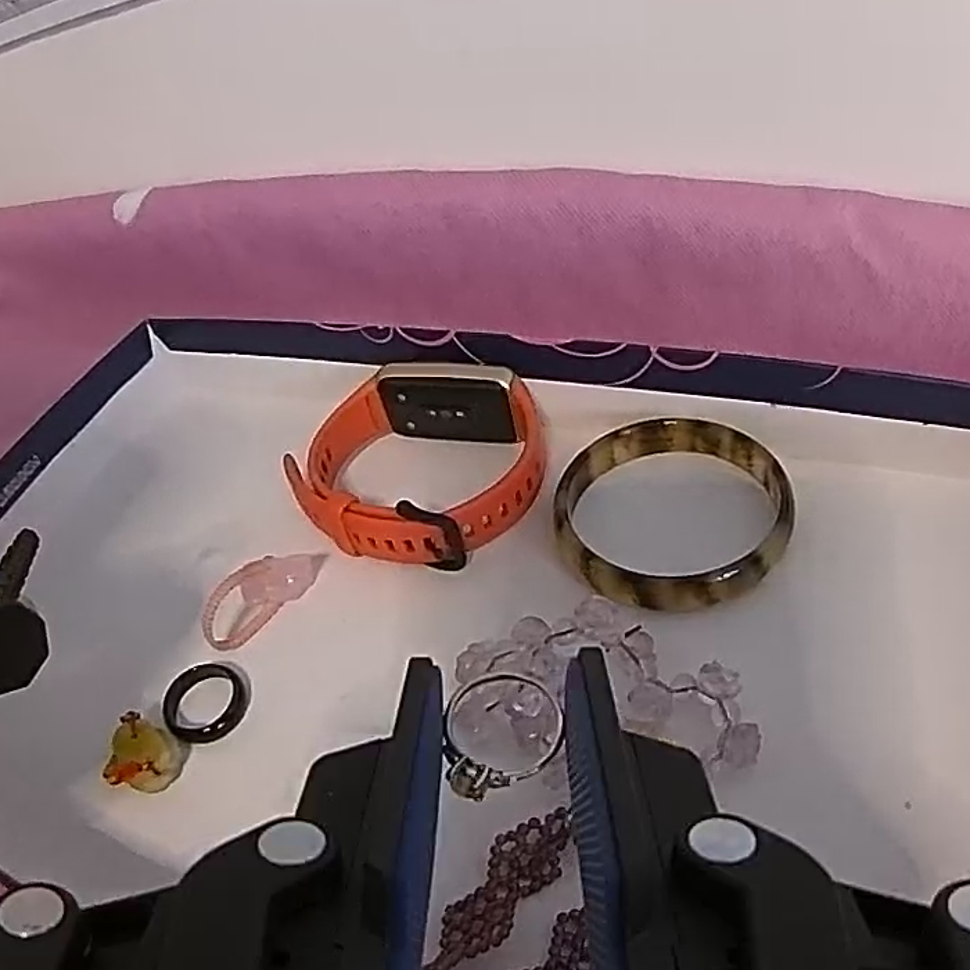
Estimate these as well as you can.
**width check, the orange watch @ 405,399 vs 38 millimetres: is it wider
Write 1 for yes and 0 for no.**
1

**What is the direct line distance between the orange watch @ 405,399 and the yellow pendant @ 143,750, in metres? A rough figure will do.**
0.12 metres or so.

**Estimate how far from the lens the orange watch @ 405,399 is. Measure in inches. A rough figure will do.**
It's about 10 inches away.

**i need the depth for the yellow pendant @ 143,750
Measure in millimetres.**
It's about 179 millimetres away.

